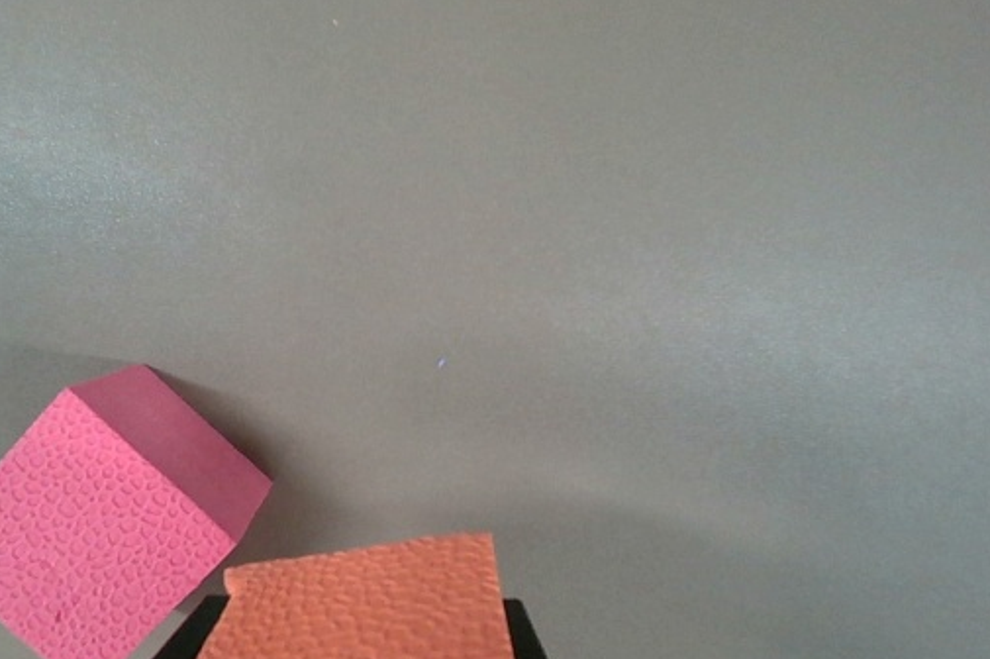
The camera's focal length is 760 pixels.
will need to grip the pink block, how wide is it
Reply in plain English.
The true width of the pink block is 7.9cm.
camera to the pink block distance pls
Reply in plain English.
The camera sees the pink block at a depth of 19.6cm.
